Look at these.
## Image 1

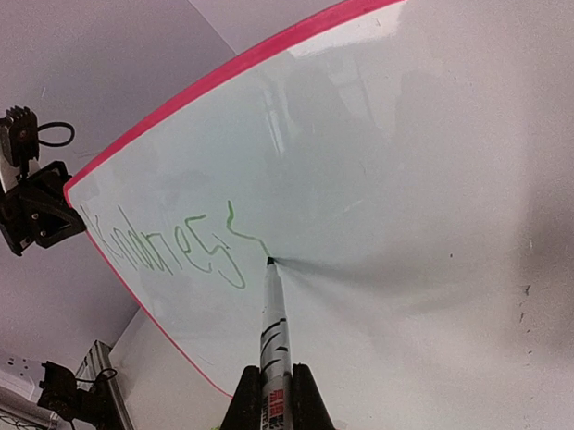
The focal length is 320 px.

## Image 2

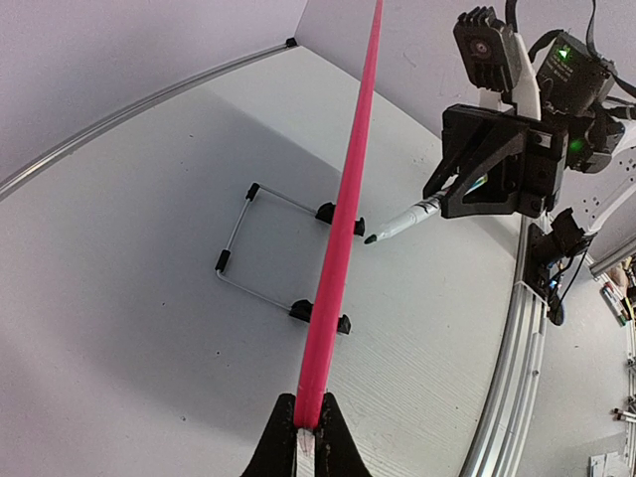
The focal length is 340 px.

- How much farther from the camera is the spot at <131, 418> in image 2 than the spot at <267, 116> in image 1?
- 17.2 centimeters
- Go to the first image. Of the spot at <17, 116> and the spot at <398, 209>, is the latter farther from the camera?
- no
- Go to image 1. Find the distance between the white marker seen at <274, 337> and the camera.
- 9.9 centimeters
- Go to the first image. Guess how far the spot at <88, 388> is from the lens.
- 52.1 centimeters
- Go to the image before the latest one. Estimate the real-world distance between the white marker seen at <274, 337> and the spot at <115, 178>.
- 14.0 centimeters
